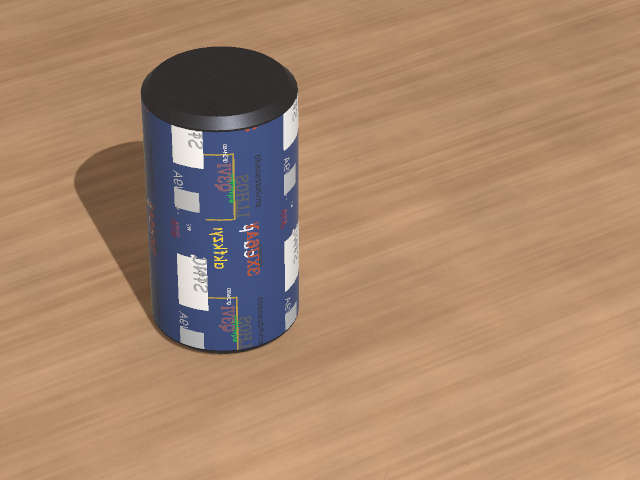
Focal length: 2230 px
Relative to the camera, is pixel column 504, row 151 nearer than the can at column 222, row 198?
No
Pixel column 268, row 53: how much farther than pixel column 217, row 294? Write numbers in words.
Twenty-four centimetres
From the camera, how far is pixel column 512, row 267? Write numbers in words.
One hundred four centimetres
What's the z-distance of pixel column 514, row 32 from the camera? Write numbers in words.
One hundred twenty-two centimetres
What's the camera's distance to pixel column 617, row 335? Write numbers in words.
Ninety-nine centimetres
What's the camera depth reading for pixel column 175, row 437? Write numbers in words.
Ninety-three centimetres
